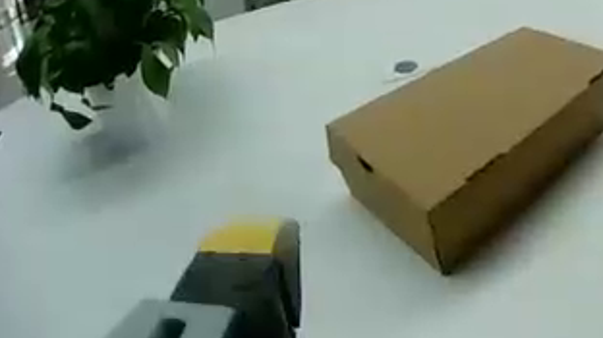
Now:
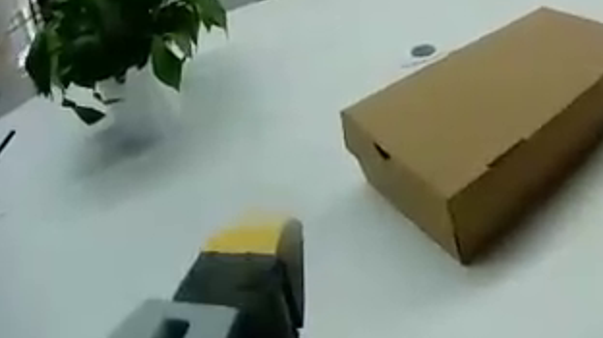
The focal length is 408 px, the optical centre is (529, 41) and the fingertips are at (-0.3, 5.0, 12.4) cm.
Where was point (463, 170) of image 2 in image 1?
[442, 183]
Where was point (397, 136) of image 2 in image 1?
[379, 149]
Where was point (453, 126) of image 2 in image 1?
[433, 141]
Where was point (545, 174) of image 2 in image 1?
[522, 189]
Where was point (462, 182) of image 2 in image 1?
[442, 195]
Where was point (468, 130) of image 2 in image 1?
[448, 145]
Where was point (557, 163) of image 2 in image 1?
[533, 178]
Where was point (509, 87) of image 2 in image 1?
[488, 105]
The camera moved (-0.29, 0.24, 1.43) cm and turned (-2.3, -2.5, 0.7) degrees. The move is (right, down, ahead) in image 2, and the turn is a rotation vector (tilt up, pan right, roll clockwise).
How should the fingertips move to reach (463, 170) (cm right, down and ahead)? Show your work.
Match in image 1: (442, 183)
Lens distortion: small
Corrected for the turn = (442, 183) rotated by (2.3, 2.5, -0.7) degrees = (463, 165)
Shift in y = 165 - 170 = -5 px, too small to triangulate
Estimated depth ≈ 27.8 cm
Right of the camera ≈ -4.7 cm
Down from the camera ≈ 9.2 cm
Offset = (right, down, depth) - fingertips = (-4.7, 9.2, 27.8) - (-0.3, 5.0, 12.4) = (-4.4, 4.2, 15.4) cm
Between the fingers? no
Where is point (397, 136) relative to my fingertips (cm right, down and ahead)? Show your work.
Match in image 1: (379, 149)
Lens distortion: too large to triangulate
Estimated depth ≈ 31.2 cm
Right of the camera ≈ -10.7 cm
Down from the camera ≈ 7.7 cm
Offset = (right, down, depth) - fingertips = (-10.7, 7.7, 31.2) - (-0.3, 5.0, 12.4) = (-10.4, 2.7, 18.8) cm
Between the fingers? no
